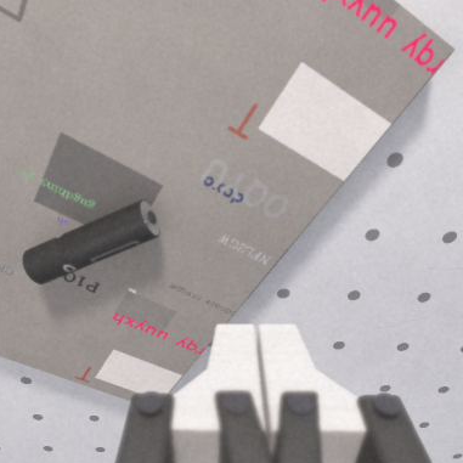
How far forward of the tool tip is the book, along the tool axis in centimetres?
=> 7.0cm
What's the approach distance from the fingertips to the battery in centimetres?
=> 5.7cm
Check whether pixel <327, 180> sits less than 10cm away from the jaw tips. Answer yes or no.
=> yes
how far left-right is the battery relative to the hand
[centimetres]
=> left: 5.2cm
